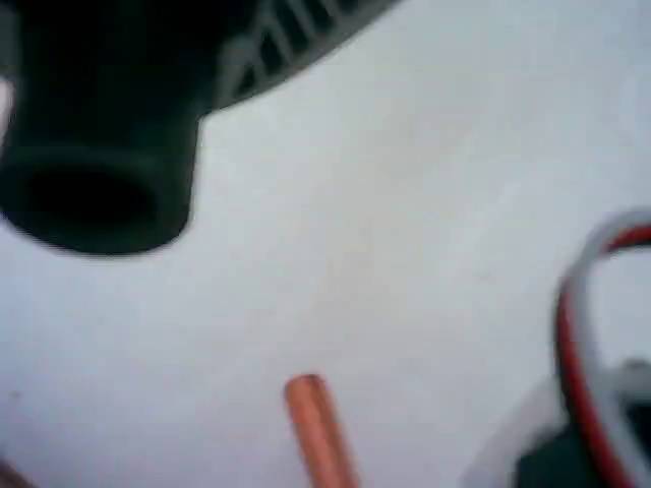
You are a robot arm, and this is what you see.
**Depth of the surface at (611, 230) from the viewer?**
I'd estimate 24.5 centimeters.

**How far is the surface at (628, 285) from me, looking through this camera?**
25.0 centimeters, roughly.

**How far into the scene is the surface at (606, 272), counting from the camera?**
About 24.9 centimeters.

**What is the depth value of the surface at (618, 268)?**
Around 24.8 centimeters.

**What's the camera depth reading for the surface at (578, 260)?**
Looks like 24.9 centimeters.

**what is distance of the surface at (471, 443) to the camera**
I'd estimate 27.2 centimeters.

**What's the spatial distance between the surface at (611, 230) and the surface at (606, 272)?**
It's about 2.3 centimeters.

